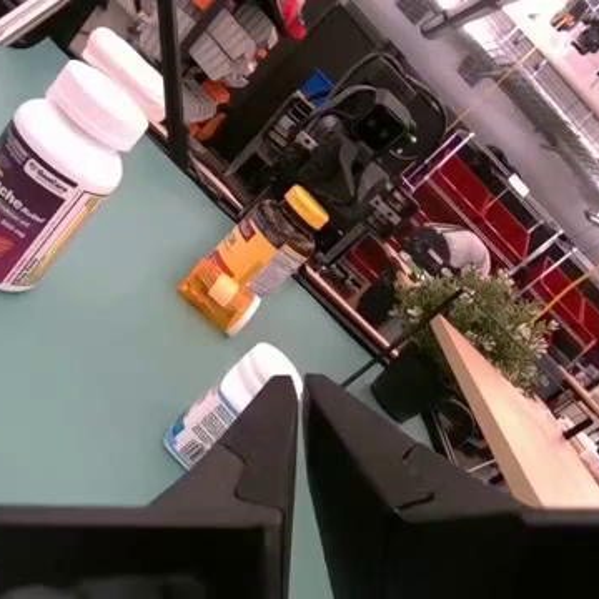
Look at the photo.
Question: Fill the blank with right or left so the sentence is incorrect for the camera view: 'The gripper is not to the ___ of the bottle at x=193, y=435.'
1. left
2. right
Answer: 2. right

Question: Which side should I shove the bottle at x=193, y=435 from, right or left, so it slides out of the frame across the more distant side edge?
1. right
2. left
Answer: 2. left

